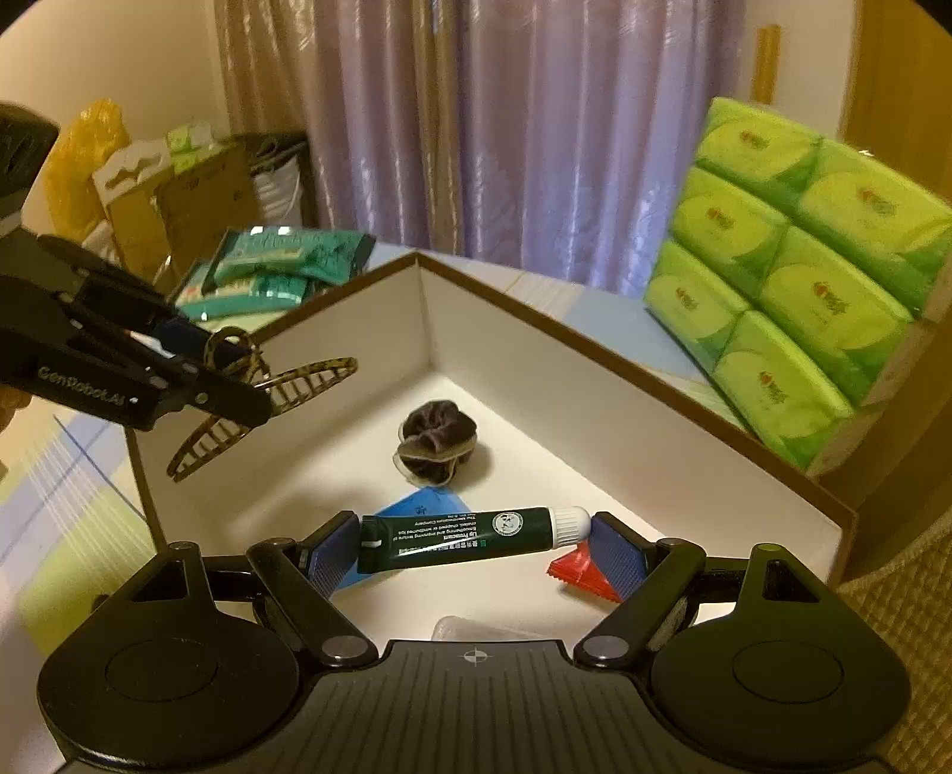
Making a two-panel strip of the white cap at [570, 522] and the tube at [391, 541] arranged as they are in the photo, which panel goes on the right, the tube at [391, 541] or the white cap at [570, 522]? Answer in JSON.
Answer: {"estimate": "the white cap"}
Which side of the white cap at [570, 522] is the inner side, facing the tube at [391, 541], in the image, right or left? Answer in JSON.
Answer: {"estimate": "left"}
